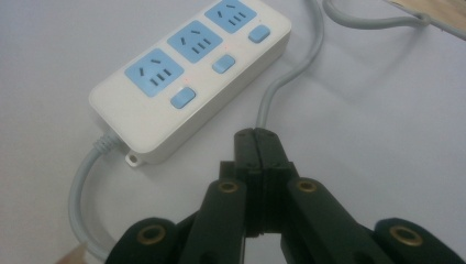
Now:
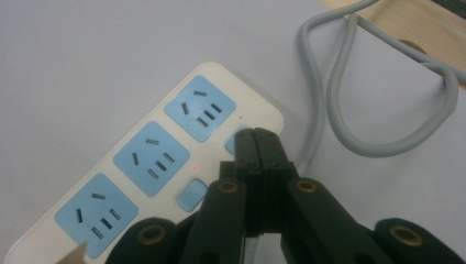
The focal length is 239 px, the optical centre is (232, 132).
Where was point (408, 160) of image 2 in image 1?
[393, 71]
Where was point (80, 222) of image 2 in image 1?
[142, 76]
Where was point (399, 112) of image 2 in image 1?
[385, 40]
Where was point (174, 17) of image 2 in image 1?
out of view
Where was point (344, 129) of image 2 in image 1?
[335, 10]
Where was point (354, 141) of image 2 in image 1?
[342, 15]
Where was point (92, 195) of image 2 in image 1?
[151, 60]
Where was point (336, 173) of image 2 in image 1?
[334, 76]
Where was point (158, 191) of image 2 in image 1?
[199, 60]
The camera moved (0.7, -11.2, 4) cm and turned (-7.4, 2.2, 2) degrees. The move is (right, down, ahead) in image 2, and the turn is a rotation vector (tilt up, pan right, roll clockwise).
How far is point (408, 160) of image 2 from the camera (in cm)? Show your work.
Match in image 1: (393, 71)
Lens distortion: small
Without the rotation = (393, 71) rotated by (7.4, -2.2, -2) degrees = (384, 33)
Parallax in y = 33 − 160 = -127 px
Pixels from centre = 33 − 132 = -99 px
Depth = (focal length × move down − pixels from centre × move ahead) ÷ parallax = (239 × (-11.2) − (-99) × 4) ÷ (-127) = (-2676.8 − (-396)) ÷ (-127) = -2280.8 ÷ (-127) = 18.0 cm
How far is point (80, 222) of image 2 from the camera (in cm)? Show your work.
Match in image 1: (142, 76)
Lens distortion: small
Without the rotation = (142, 76) rotated by (7.4, -2.2, -2) degrees = (125, 45)
Parallax in y = 45 − 222 = -177 px
Pixels from centre = 45 − 132 = -87 px
Depth = (focal length × move down − pixels from centre × move ahead) ÷ parallax = (239 × (-11.2) − (-87) × 4) ÷ (-177) = (-2676.8 − (-348)) ÷ (-177) = -2328.8 ÷ (-177) = 13.2 cm
